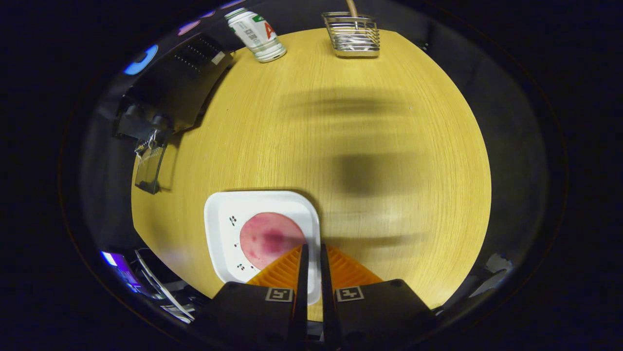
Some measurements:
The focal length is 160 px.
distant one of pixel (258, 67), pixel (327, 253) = pixel (258, 67)
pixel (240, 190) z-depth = 7 in
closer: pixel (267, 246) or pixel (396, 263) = pixel (396, 263)
